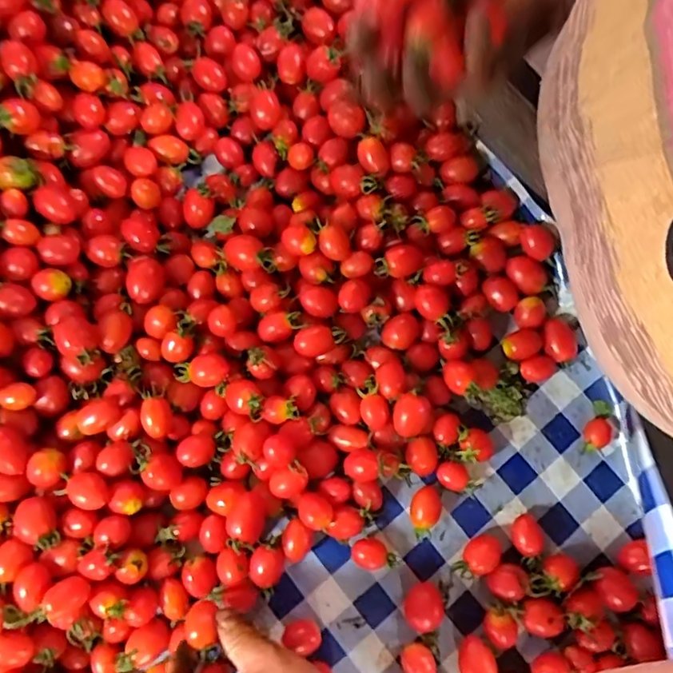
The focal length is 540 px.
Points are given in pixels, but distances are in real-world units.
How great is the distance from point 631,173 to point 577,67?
66 millimetres

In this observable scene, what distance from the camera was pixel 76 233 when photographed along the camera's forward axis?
428mm

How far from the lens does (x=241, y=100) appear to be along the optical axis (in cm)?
45.6

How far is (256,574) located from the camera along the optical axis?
1.286ft

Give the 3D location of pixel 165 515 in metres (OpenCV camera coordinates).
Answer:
(-0.126, 0.132, 0.402)

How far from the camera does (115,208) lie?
1.441 feet

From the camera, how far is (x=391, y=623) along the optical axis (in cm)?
40.1

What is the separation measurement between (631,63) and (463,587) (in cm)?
35.3

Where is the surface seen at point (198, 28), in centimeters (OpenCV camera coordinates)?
(-11.6, -25.9, 45.7)

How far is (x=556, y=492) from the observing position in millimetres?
427

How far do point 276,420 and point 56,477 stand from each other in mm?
156

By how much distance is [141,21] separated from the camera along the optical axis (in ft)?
1.471

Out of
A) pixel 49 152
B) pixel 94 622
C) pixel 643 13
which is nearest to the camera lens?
pixel 643 13

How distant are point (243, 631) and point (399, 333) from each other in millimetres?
233

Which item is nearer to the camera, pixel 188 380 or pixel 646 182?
pixel 646 182

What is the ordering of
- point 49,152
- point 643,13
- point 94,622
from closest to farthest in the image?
point 643,13 < point 94,622 < point 49,152

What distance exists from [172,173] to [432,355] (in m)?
0.263

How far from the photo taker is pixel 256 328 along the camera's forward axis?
17.27 inches

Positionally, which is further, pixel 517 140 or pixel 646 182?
pixel 517 140

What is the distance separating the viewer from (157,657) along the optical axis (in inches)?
15.15

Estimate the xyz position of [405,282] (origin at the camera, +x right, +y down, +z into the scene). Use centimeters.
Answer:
(5.5, -4.3, 43.3)

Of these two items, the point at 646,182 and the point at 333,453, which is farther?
the point at 333,453

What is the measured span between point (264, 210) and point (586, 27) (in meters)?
0.259
